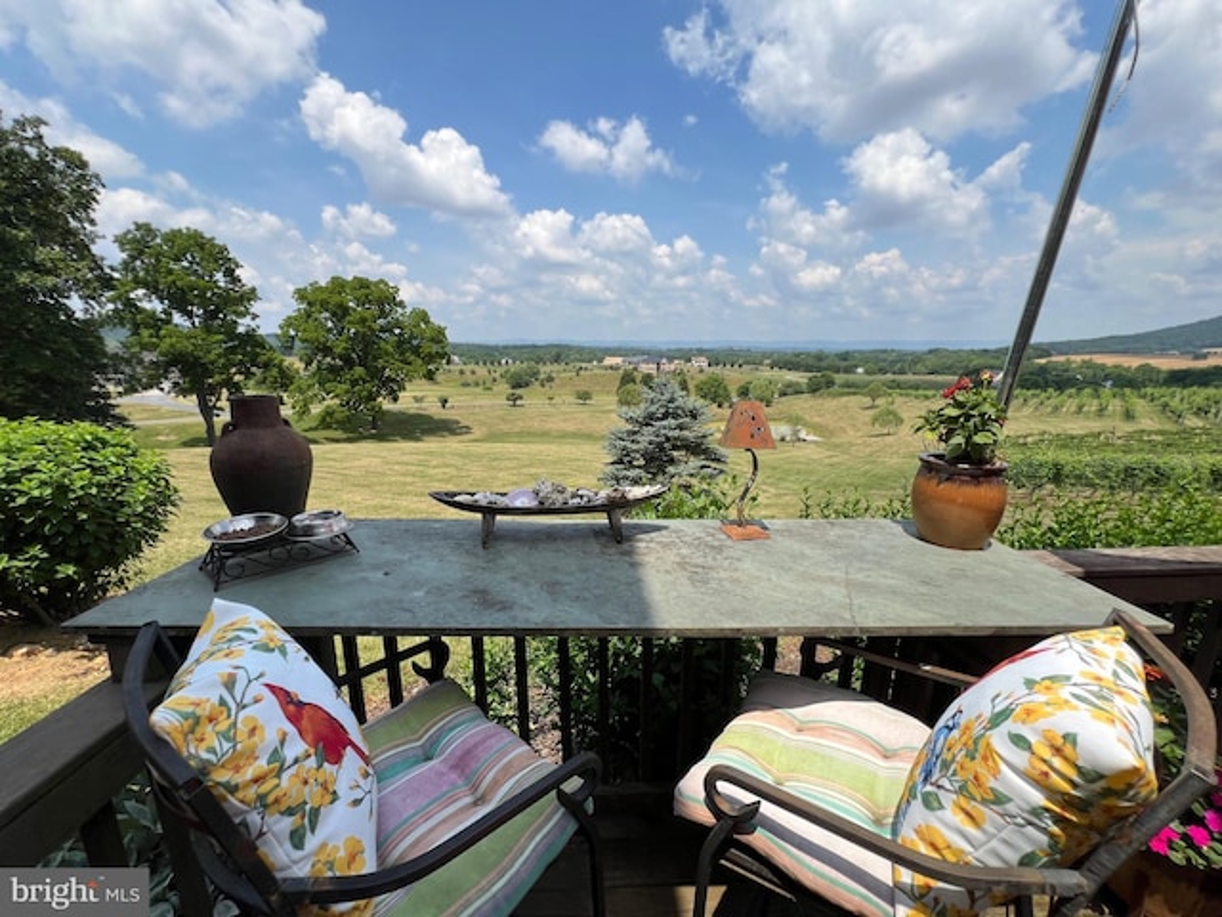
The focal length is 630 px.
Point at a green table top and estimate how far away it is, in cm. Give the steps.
Location: (638, 585)
Edges: (73, 623), (1165, 623)
Size in the image = 1165 − 73 = 1092 px
True size ≈ 210.1 cm
Depth = focal length × true size ÷ size in the image = 630 × 210.1 ÷ 1092 = 121.2 cm
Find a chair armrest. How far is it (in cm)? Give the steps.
Location: (877, 841)
Edges: (705, 788), (1083, 891)
Size in the image = √((1083 − 705)² + (891 − 788)²) = 392 px
True size ≈ 47.7 cm
Depth = focal length × true size ÷ size in the image = 630 × 47.7 ÷ 392 = 76.7 cm
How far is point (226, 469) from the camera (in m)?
1.383
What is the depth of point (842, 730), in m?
1.110
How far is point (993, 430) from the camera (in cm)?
136.7
